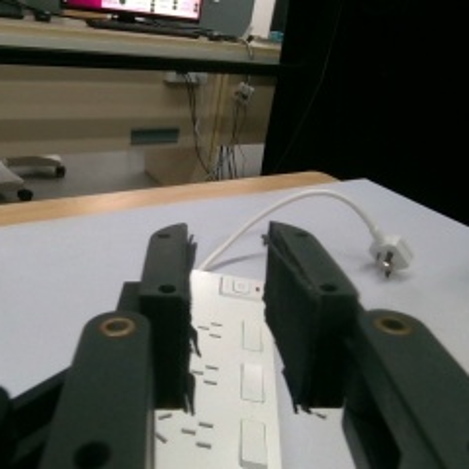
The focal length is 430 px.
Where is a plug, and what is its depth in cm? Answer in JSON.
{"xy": [389, 249], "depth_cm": 43.6}
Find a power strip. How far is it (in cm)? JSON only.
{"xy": [221, 436], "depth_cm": 23.1}
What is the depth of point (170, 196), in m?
0.600
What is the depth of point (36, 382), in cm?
27.9
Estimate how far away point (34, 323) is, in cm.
32.8
